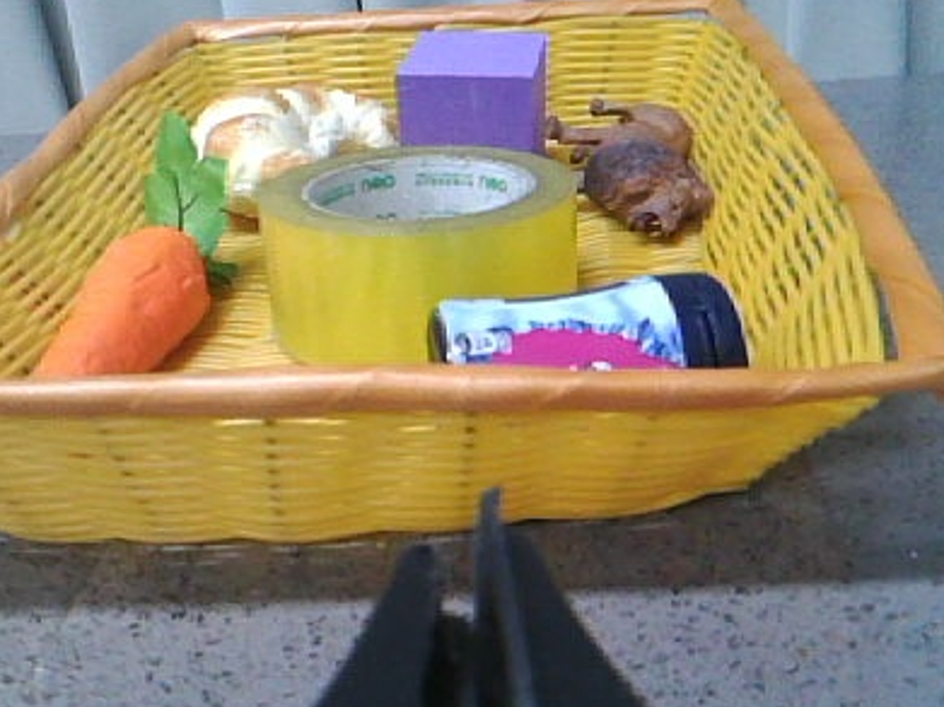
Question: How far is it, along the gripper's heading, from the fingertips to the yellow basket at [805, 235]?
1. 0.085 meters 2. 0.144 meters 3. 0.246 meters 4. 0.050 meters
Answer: 3

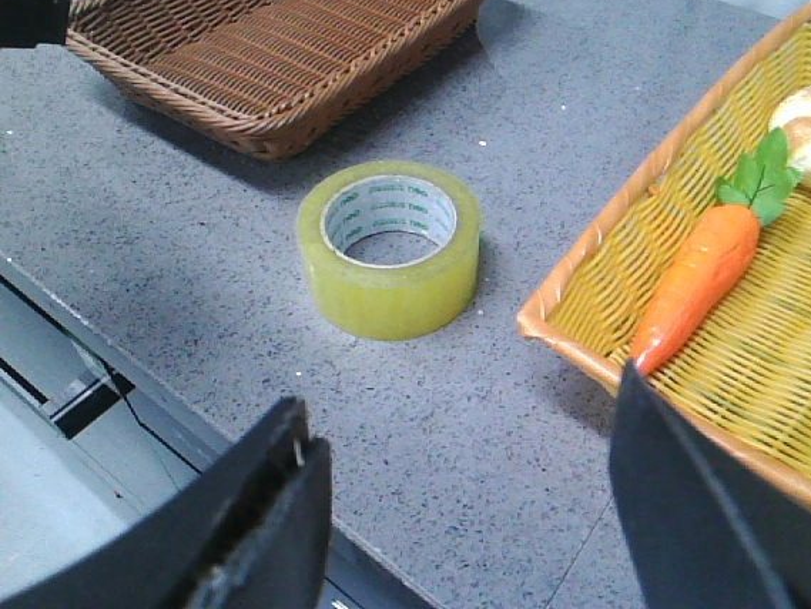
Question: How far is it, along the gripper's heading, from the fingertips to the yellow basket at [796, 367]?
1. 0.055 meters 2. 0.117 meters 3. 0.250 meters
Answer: 3

